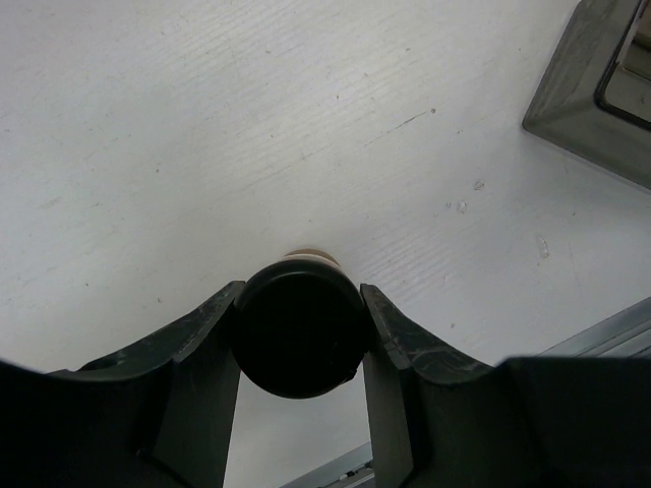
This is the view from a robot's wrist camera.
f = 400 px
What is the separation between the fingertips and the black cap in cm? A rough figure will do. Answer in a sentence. The gap between the jaw tips and the black cap is about 3 centimetres.
